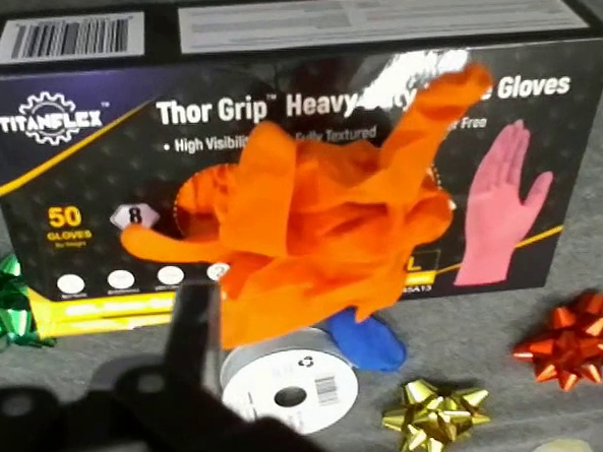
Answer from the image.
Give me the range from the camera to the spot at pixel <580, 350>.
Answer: 450 mm
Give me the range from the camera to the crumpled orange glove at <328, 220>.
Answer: 260 mm
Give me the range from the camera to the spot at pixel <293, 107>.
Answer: 279 mm
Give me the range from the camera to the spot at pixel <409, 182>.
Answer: 242 mm
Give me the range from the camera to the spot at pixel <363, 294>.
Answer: 289 mm
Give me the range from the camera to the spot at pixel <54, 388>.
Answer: 442 mm
